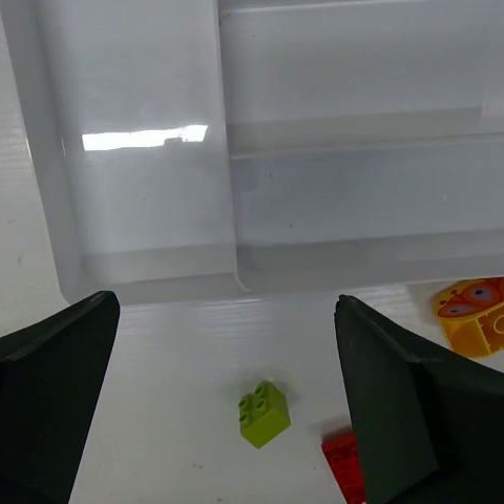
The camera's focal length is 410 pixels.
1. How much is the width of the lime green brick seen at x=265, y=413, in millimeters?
44 millimeters
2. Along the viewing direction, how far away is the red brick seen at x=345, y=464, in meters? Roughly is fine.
0.31 meters
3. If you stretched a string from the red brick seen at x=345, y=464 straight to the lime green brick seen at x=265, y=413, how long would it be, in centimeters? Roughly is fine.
9 centimeters
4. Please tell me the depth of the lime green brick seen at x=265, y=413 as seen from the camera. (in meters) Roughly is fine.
0.29 meters
